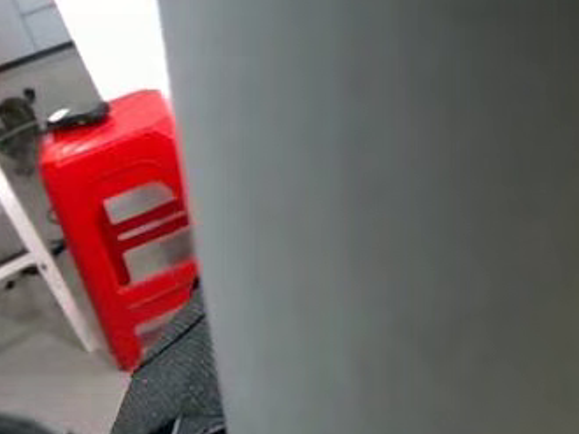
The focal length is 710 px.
Question: Estimate the camera's range to the leg at (513, 123). Roughly is fine.
Answer: 4 centimeters.

Question: At what distance from the camera does pixel (306, 255) appear? Roughly is fine.
Answer: 5 centimeters.

Question: Pixel (436, 266) is how far from the leg at (513, 123)? Roughly is fine.
Answer: 1 centimeter.

Question: Distance of pixel (386, 246) from the lens? Roughly is fine.
Answer: 5 centimeters.

Question: What's the range from the camera to pixel (416, 188)? Roughly is fine.
Answer: 5 centimeters.

Question: How much distance separates the camera from pixel (560, 78)? Roughly is fine.
Answer: 4 centimeters.

Question: I'd like the distance from the camera to pixel (521, 280). Roughly is fine.
Answer: 5 centimeters.

Question: Compute the depth of pixel (404, 190) in camera coordinates. Roughly is fine.
Answer: 5 centimeters.

